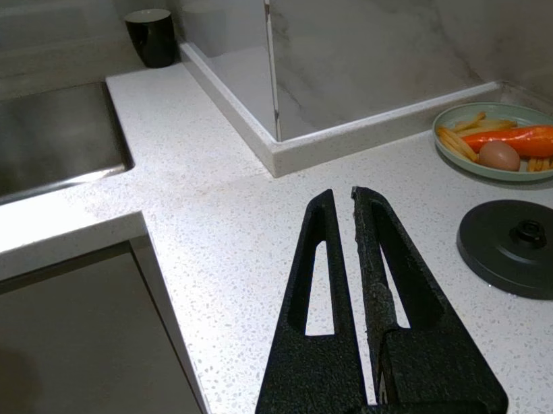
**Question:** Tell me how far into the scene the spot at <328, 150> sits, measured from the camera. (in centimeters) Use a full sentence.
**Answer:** Along the camera's viewing axis, the spot at <328, 150> is 59.5cm out.

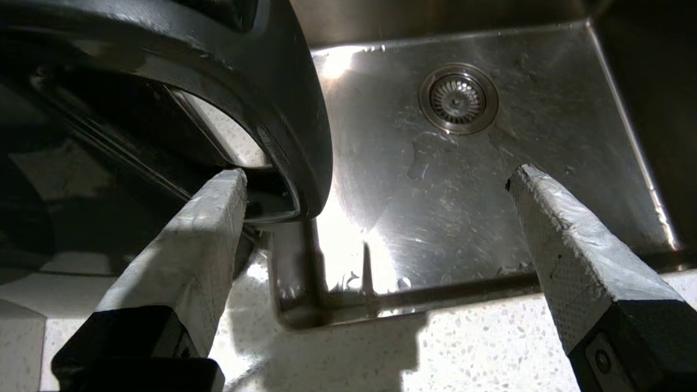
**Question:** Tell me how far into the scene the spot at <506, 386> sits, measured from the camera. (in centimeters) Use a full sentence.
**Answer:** Along the camera's viewing axis, the spot at <506, 386> is 24.9cm out.

